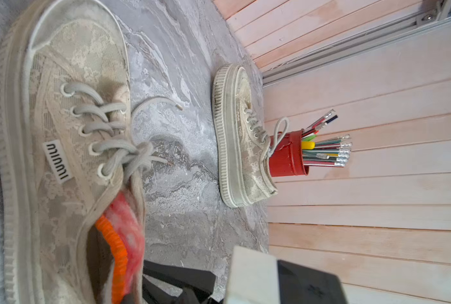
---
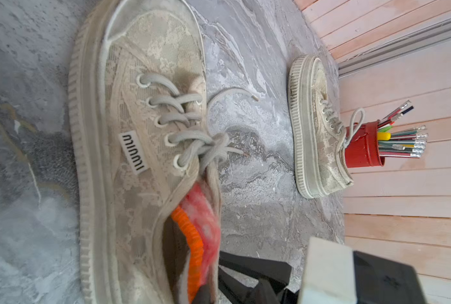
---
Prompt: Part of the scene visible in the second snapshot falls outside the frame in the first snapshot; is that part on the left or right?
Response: Left.

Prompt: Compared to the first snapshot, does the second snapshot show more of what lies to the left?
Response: Yes.

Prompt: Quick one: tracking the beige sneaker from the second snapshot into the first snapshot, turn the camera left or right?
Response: Left.

